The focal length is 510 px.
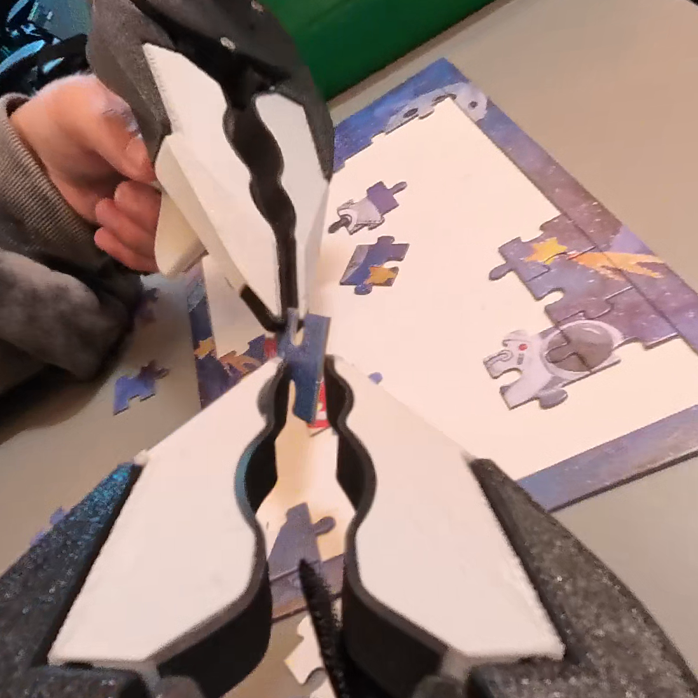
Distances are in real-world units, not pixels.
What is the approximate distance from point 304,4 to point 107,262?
0.21m

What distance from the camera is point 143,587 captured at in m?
0.07

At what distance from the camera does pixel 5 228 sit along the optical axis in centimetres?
27.4

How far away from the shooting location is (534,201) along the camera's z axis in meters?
0.27

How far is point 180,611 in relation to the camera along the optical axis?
0.06 meters

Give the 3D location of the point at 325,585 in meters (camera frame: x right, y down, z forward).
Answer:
(-0.010, 0.094, 0.188)

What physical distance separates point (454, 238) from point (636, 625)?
0.746 feet

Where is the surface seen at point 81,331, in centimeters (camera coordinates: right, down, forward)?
(-16.6, -0.7, 30.6)

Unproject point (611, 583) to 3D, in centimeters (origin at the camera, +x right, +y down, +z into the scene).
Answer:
(3.6, 3.4, 7.1)

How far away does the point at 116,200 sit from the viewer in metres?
0.23

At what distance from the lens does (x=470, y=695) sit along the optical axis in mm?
58

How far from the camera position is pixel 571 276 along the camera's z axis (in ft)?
0.76

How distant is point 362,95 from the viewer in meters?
0.39

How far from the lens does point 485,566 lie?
0.07 metres
